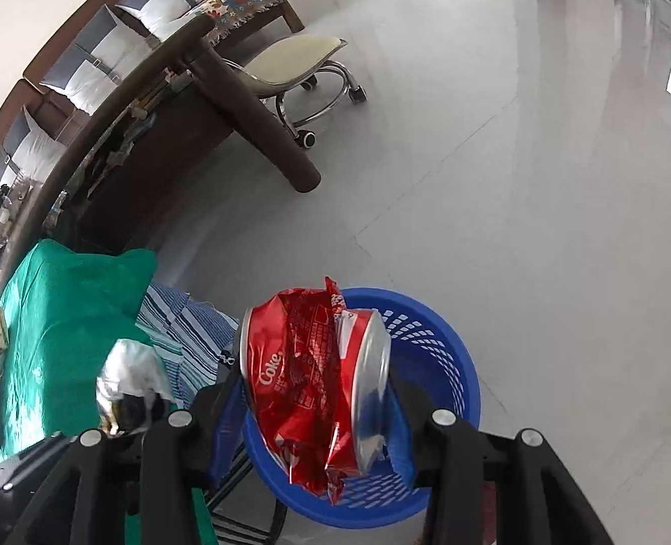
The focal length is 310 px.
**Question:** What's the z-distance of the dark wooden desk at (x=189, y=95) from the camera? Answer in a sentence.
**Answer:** It's about 67.0cm away.

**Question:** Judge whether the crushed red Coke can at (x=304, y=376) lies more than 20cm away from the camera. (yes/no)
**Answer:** No

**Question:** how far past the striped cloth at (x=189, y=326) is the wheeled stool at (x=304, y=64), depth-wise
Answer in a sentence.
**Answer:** The wheeled stool at (x=304, y=64) is farther by 14.6cm.

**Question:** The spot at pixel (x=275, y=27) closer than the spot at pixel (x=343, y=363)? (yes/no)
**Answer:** No

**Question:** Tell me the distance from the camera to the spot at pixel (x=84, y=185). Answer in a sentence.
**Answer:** It's roughly 73.8cm from the lens.

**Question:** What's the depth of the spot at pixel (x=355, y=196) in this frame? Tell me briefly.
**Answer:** Maybe 69.1cm.

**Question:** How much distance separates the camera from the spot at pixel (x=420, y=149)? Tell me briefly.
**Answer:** Somewhere near 68.3cm.

